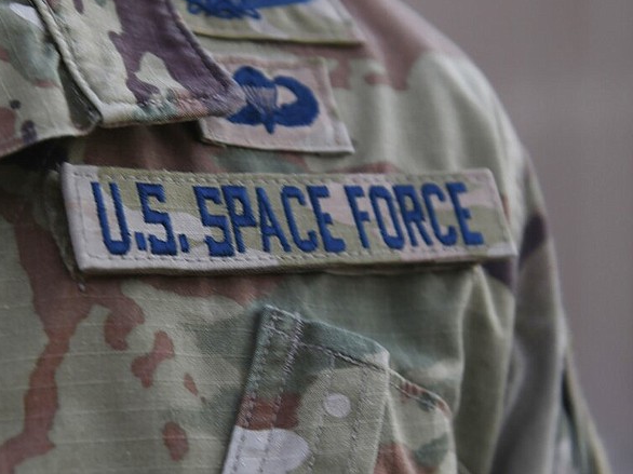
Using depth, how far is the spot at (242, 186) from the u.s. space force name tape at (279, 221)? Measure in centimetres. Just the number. 1.4
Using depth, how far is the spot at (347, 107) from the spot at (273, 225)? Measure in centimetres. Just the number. 5.9
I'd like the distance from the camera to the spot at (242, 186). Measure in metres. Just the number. 0.422
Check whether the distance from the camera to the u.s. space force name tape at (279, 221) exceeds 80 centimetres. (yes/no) no
